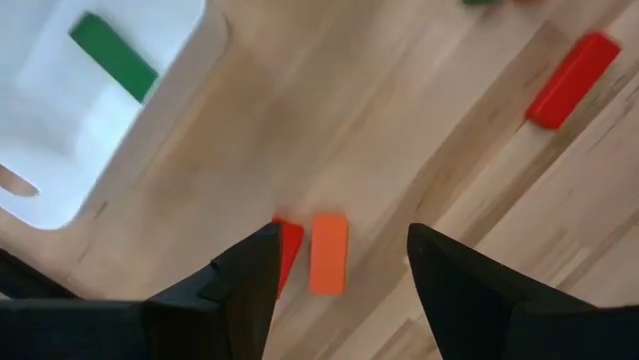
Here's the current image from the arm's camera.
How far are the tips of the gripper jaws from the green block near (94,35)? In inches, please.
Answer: The fingertips are 10.4 inches from the green block near (94,35).
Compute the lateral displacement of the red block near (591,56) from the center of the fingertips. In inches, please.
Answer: I'd say 7.7 inches to the right.
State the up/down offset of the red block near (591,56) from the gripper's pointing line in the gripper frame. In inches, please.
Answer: Nudge it 2.5 inches up.
